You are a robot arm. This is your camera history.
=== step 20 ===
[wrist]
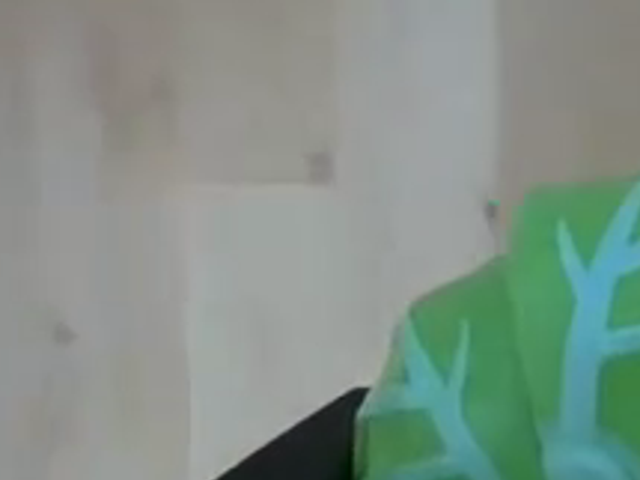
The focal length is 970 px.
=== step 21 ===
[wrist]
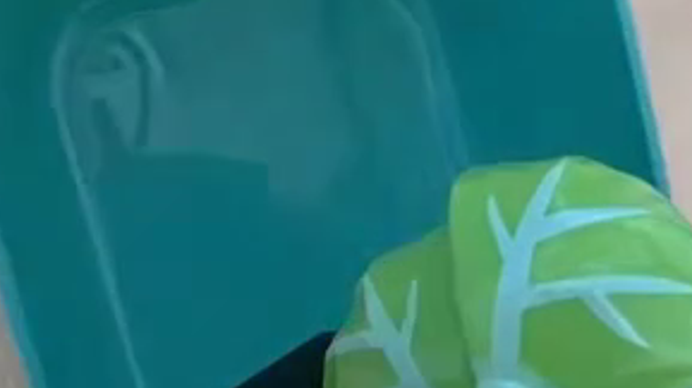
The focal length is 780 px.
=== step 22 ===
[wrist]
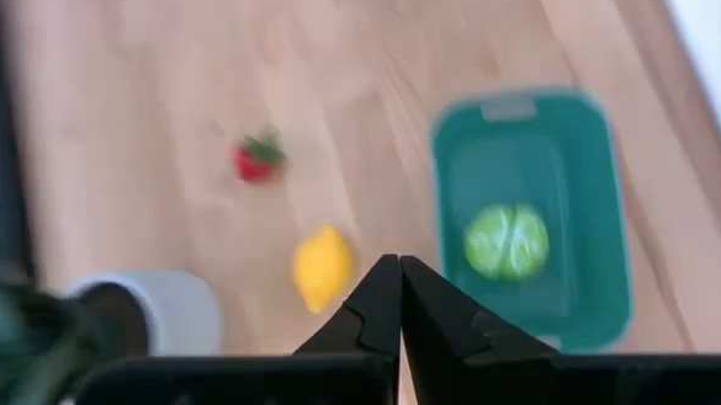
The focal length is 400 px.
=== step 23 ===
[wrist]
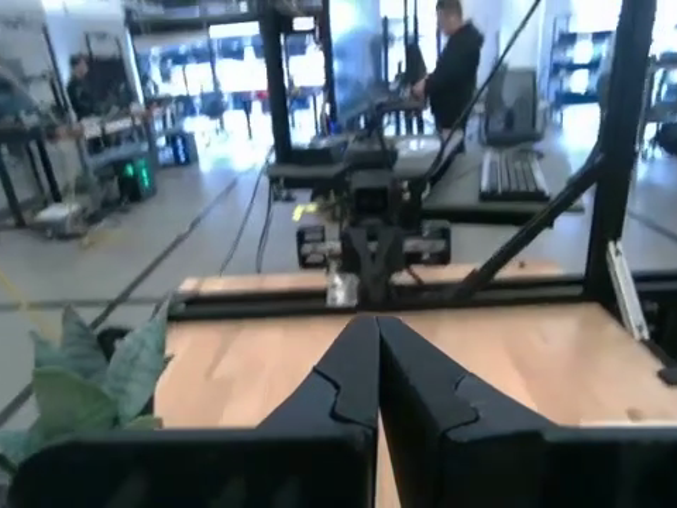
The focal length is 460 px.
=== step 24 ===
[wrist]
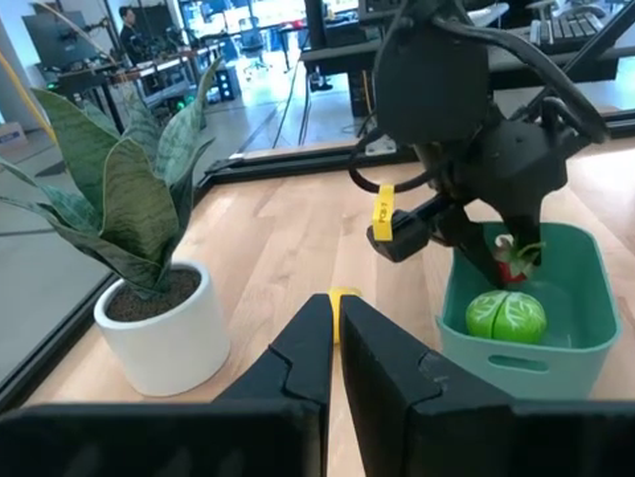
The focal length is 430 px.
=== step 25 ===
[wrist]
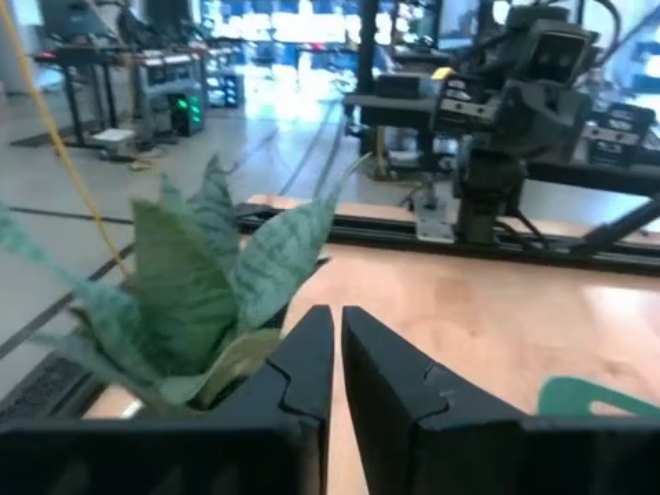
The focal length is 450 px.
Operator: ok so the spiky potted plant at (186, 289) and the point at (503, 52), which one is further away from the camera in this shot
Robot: point at (503, 52)
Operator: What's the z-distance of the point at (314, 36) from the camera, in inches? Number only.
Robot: 194.6
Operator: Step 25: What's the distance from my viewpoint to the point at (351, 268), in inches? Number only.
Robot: 24.1
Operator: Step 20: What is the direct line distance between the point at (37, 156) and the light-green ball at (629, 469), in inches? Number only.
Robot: 10.6
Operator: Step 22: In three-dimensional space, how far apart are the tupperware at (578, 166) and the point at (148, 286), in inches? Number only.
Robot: 12.3
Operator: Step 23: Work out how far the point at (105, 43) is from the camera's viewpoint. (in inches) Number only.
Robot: 176.4
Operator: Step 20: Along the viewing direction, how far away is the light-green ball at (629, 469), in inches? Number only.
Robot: 2.7
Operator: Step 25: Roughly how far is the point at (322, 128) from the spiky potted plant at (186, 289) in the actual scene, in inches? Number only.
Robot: 202.9
